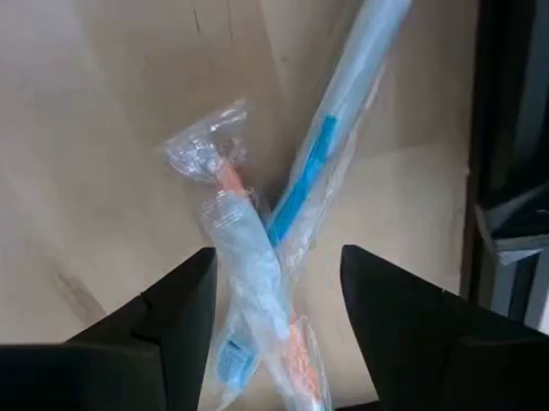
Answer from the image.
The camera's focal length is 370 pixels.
Work out how far the spot at <291, 97> is from the camera's viewpoint. Reply in plain English.
That's 4.3 in.
Work out how far the spot at <230, 238> is from the camera's viewpoint. Reply in plain English.
That's 5.0 in.
Work out how far the spot at <357, 120> is from the camera's viewpoint. Reply in plain English.
That's 4.5 in.
Work out how far the spot at <419, 125> is from the camera's viewpoint. Reply in plain English.
That's 4.7 in.
Work out how far the spot at <526, 281> is from the camera's viewpoint. Reply in plain English.
That's 5.8 in.
Work out how far the spot at <240, 319> is from the camera's viewpoint. Reply in plain English.
That's 6.0 in.
If you stretched a string from the spot at <291, 97> straight to the spot at <240, 319>, how long would it be? Reply in plain English.
My estimate is 3.6 in.
